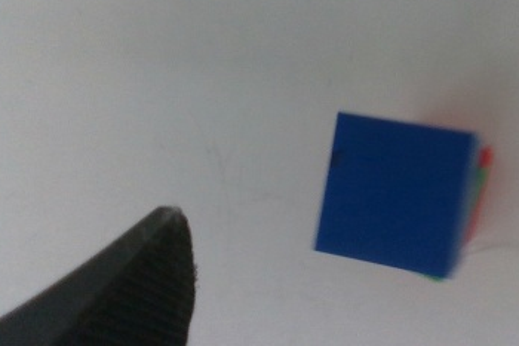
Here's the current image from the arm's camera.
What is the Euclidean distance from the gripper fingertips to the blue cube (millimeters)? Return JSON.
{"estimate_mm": 118}
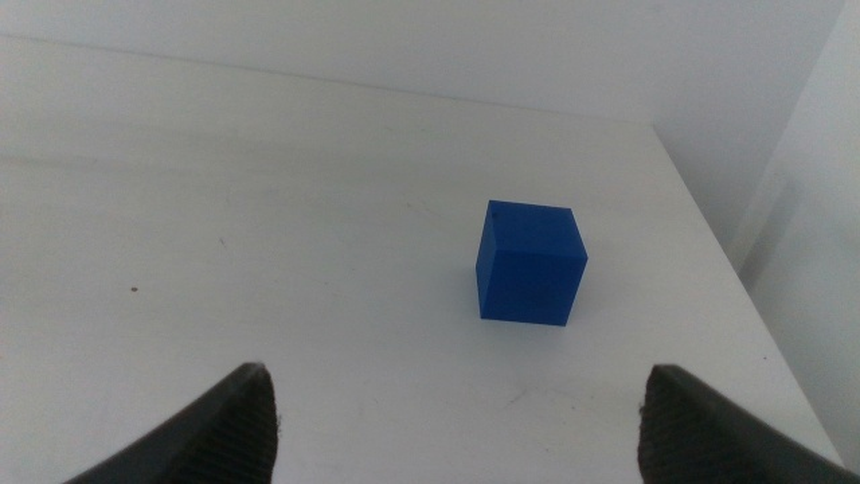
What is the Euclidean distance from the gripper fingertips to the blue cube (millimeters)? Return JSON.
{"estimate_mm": 219}
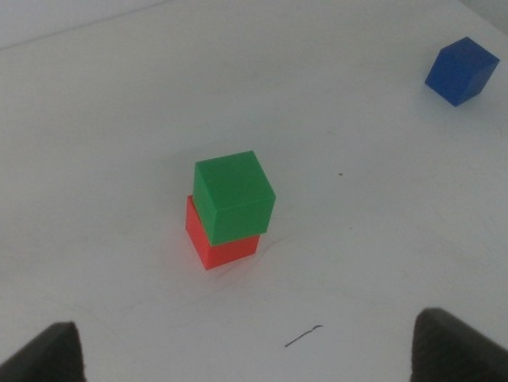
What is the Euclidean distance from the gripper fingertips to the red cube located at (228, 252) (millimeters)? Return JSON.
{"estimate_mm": 368}
